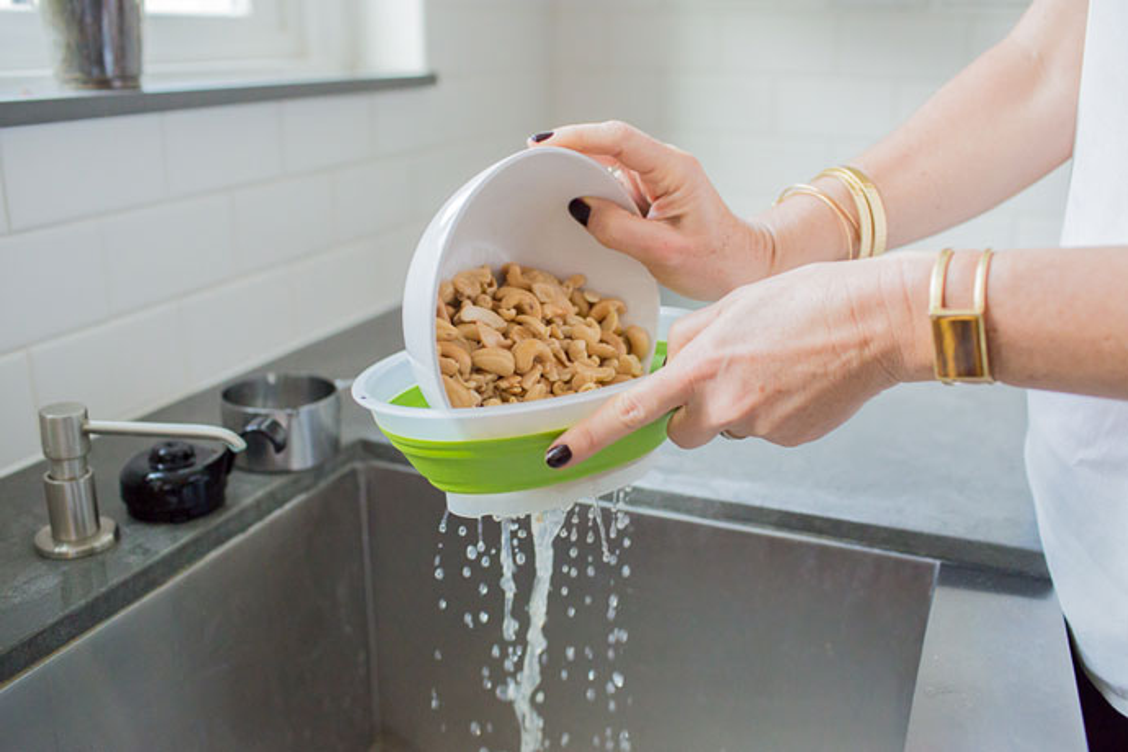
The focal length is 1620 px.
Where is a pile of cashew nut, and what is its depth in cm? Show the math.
Pixel: (530, 337)
Opposite edges: (435, 331), (649, 344)
Size in the image = √((649 - 435)² + (344 - 331)²) = 214 px
Physical size ≈ 10.2 cm
Distance = focal length · physical size / size in the image = 1620 · 10.2 / 214 = 77.2 cm
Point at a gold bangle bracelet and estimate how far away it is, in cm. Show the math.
Pixel: (960, 326)
Opposite edges: (950, 249), (963, 381)
Size in the image = √((963 - 950)² + (381 - 249)²) = 133 px
Physical size ≈ 5.7 cm
Distance = focal length · physical size / size in the image = 1620 · 5.7 / 133 = 69.4 cm
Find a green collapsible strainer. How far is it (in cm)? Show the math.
Pixel: (504, 442)
Opposite edges: (353, 396), (644, 458)
Size in the image = √((644 - 353)² + (458 - 396)²) = 298 px
Physical size ≈ 13.6 cm
Distance = focal length · physical size / size in the image = 1620 · 13.6 / 298 = 73.9 cm
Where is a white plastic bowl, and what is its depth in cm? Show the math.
Pixel: (525, 239)
Opposite edges: (404, 311), (626, 193)
Size in the image = √((626 - 404)² + (311 - 193)²) = 251 px
Physical size ≈ 12.2 cm
Distance = focal length · physical size / size in the image = 1620 · 12.2 / 251 = 78.7 cm
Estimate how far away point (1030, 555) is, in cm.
88.2
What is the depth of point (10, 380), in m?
0.92
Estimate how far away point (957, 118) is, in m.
0.93
